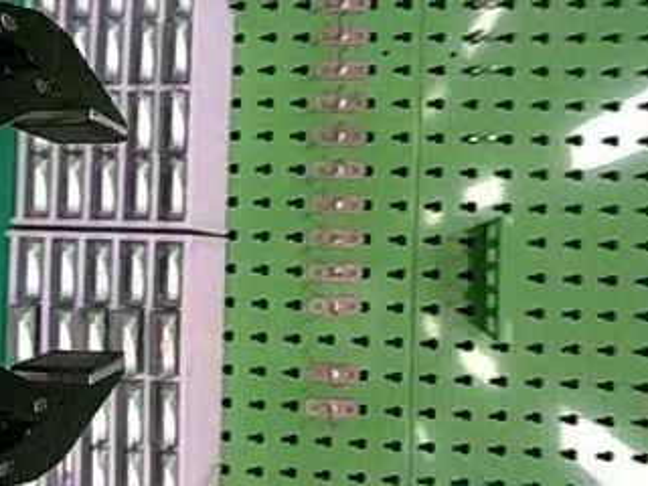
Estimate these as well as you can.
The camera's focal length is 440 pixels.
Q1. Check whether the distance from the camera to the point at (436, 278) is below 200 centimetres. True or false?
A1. true

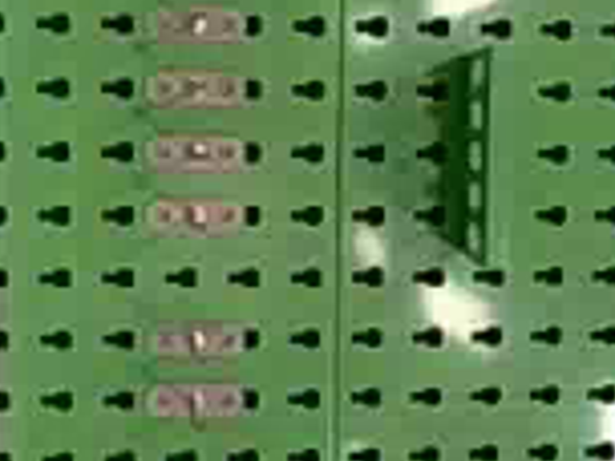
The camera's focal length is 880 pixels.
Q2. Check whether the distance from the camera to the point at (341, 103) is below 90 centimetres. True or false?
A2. true

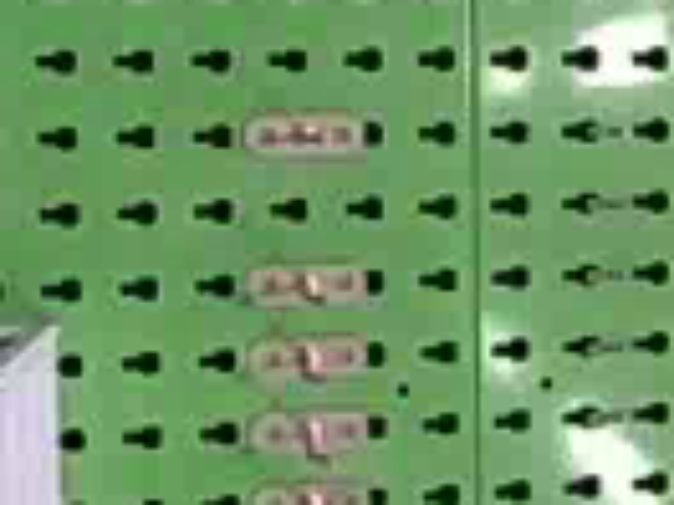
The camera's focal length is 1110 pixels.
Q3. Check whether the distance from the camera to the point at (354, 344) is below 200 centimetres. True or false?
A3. true

